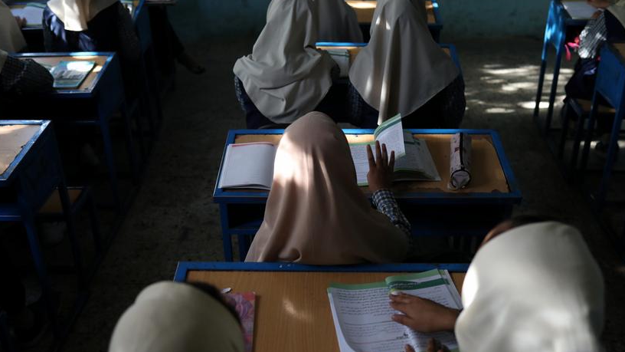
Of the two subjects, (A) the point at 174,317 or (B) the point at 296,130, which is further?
(B) the point at 296,130

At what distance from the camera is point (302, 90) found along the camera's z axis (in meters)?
3.14

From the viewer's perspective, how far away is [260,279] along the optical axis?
1.88 m

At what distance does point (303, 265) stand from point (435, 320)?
46 centimetres

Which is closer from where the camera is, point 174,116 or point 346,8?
point 346,8

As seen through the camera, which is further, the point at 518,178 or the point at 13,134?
the point at 518,178

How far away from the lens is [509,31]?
6.21m

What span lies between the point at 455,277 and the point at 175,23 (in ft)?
16.4

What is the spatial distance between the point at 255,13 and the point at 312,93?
10.9 feet

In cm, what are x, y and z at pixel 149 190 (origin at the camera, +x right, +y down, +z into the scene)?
(-101, 9, 388)

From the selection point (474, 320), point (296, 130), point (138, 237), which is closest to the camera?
point (474, 320)

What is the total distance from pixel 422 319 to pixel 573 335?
0.62m

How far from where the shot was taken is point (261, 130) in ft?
9.09

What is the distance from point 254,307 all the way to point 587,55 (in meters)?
2.85

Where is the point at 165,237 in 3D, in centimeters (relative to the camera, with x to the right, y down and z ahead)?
(-81, 34, 345)

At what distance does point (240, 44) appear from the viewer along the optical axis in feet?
20.1

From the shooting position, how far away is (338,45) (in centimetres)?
362

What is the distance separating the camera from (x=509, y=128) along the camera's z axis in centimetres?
455

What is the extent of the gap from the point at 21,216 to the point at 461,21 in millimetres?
4874

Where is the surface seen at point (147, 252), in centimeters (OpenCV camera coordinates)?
(-88, 41, 333)

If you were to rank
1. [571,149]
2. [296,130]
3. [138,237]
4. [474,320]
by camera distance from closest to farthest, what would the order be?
[474,320], [296,130], [138,237], [571,149]

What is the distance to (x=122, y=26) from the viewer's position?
3.76 meters

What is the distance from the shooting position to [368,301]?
1790mm
